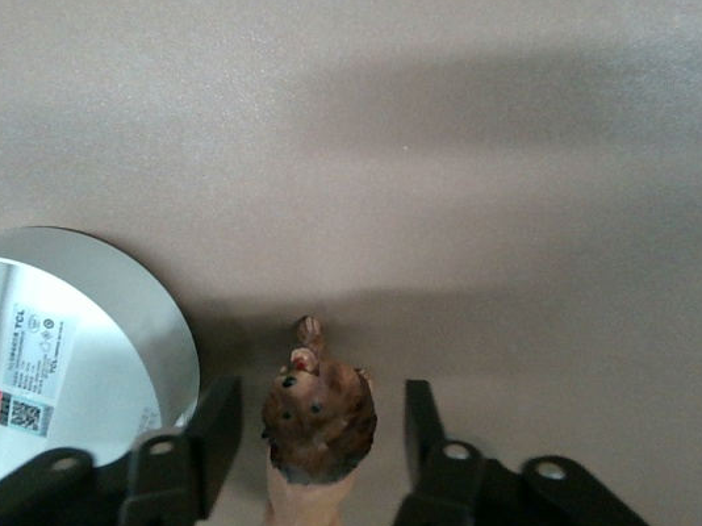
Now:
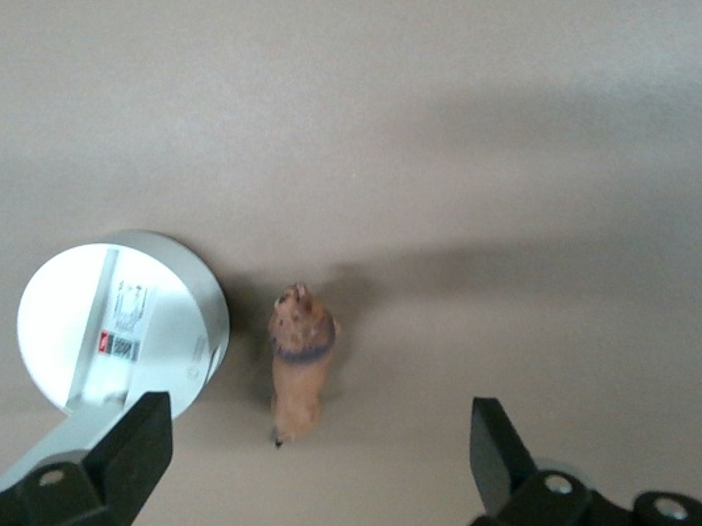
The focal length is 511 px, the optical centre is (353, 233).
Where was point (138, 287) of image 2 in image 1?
[48, 322]
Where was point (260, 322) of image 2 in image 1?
[250, 370]
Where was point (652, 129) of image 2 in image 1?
out of view
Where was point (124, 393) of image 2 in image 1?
hidden
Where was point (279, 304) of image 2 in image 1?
[284, 384]
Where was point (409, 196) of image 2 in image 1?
[492, 185]
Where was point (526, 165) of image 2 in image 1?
[687, 139]
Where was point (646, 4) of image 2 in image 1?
out of view
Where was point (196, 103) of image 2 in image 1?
[147, 20]
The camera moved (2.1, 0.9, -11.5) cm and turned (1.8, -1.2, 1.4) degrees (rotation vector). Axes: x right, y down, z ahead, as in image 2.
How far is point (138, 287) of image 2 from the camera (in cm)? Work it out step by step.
In image 1: (48, 322)
Lens distortion: small
With the camera's turn undone = (48, 322) rotated by (-1.8, 1.2, -1.4) degrees = (63, 345)
Parallax in x = 63 − 138 = -75 px
Pixels from centre = 63 − 353 = -290 px
Depth = (focal length × move right − pixels from centre × move ahead) / parallax = (511 × 2.1 − (-290) × (-11.5)) / (-75) = (1073.1 − 3335) / (-75) = -2261.9 / (-75) = 30.2 cm
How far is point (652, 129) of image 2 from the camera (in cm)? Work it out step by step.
In image 1: out of view, so can't triangulate
Estimated depth ≈ 28.2 cm
